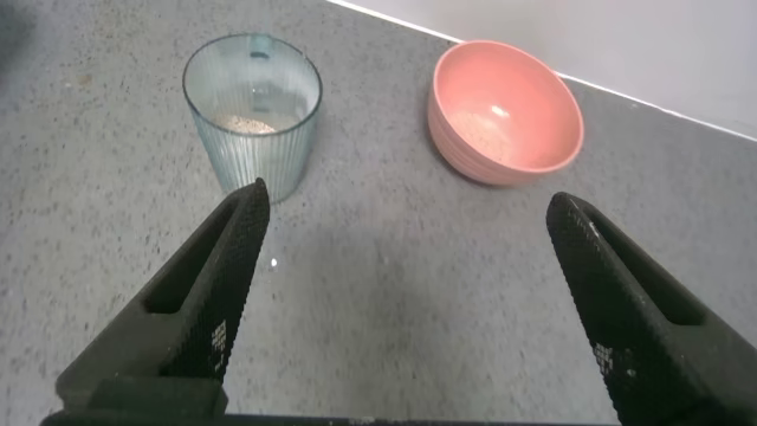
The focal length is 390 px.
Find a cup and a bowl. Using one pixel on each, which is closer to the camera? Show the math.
Cup: at (252, 113), depth ≈ 31.2 cm
Bowl: at (506, 109), depth ≈ 39.9 cm
Compare the depths: 31.2 < 39.9
Closer to the camera: cup
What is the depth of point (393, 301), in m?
0.312
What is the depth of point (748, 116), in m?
0.507
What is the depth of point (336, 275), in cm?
31.0
